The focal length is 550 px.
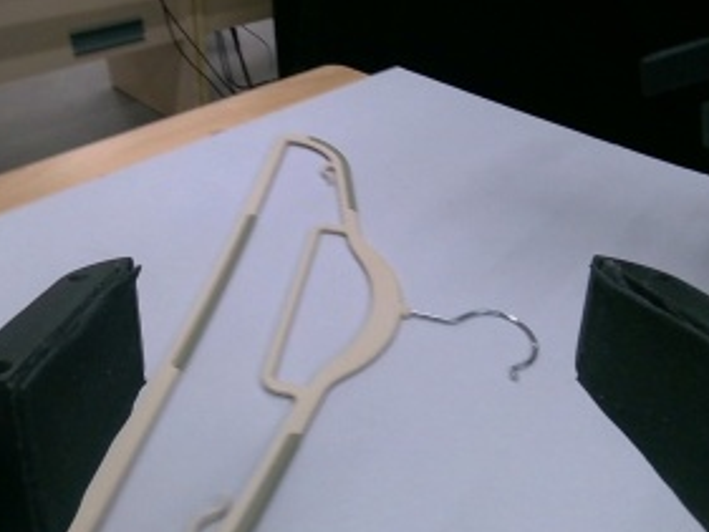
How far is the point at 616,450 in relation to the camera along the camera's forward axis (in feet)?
0.931

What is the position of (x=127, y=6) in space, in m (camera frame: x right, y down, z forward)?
(-0.607, -0.695, 1.391)

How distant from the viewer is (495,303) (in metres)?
0.360

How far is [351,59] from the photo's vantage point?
138.3cm

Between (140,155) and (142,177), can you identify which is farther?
(140,155)

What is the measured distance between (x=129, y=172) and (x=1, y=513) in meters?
0.420

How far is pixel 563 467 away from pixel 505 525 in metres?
0.046

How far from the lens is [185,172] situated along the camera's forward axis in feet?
1.474

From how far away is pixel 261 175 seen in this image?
45.3 centimetres

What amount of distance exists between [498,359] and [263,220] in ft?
0.633

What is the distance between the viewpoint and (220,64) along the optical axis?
1.823 metres

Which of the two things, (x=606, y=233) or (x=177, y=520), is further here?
(x=606, y=233)

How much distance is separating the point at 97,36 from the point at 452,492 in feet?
4.947

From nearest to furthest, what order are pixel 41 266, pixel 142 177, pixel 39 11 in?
pixel 41 266 → pixel 142 177 → pixel 39 11

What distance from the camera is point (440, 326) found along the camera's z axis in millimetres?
339

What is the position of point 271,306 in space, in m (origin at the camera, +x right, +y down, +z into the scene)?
(-0.053, 0.025, 0.339)

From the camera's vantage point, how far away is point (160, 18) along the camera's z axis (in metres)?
1.479

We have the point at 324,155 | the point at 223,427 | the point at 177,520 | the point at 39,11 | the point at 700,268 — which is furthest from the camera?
the point at 39,11

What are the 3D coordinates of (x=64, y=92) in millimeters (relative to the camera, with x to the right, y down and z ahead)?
(-1093, -657, 1948)

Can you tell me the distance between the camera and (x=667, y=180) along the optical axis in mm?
502

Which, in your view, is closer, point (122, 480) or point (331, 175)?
point (122, 480)

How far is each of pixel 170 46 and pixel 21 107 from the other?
645 millimetres

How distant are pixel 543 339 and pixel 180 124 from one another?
16.33 inches
